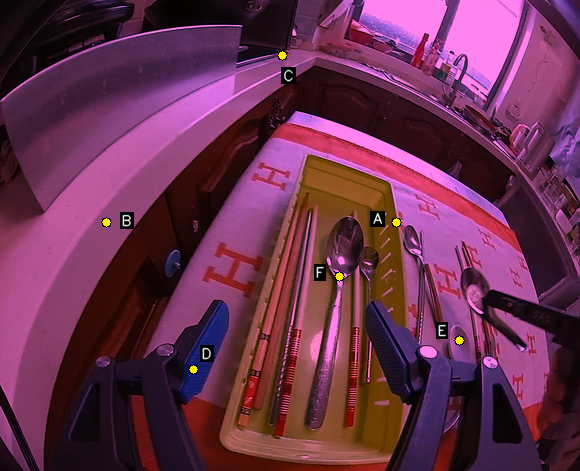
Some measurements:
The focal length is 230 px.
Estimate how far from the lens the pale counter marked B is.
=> Looks like 11.2 cm.
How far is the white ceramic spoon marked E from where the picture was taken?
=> Around 20.1 cm.
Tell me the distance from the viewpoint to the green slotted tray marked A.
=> Close to 23.2 cm.
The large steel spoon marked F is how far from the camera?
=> I'd say 21.9 cm.
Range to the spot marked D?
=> 6.8 cm or so.
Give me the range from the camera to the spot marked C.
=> Its depth is about 54.4 cm.
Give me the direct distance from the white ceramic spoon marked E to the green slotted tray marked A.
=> ~16.4 cm
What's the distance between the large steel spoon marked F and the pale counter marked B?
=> It's about 20.0 cm.
